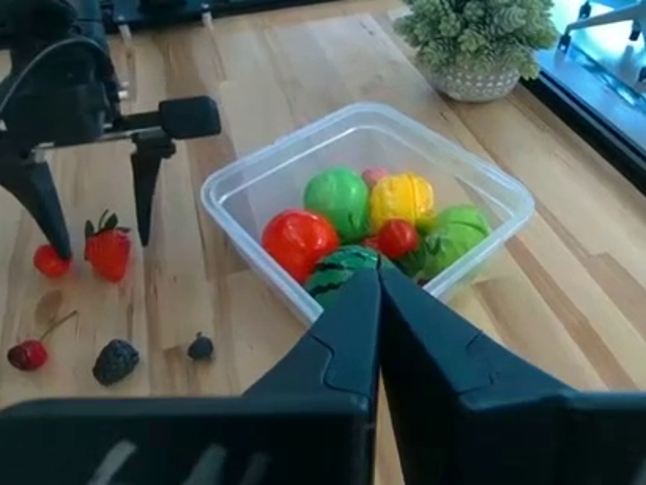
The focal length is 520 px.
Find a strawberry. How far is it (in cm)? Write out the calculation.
Location: (109, 243)
Edge pixels: (85, 246), (129, 246)
Apparent span = 129 − 85 = 44 px
Actual span ≈ 3.1 cm
Distance = focal length × actual span ÷ apparent span = 520 × 3.1 ÷ 44 = 36.6 cm
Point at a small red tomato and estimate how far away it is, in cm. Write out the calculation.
Location: (396, 233)
Edge pixels: (379, 246), (414, 228)
Apparent span = √((414 − 379)² + (246 − 228)²) = 39 px
Actual span ≈ 2.6 cm
Distance = focal length × actual span ÷ apparent span = 520 × 2.6 ÷ 39 = 34.7 cm
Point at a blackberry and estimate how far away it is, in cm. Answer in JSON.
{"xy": [115, 361], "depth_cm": 31.5}
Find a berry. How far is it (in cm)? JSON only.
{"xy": [49, 263], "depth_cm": 36.7}
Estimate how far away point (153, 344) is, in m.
0.337
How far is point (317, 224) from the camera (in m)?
0.345
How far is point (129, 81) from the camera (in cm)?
58.4
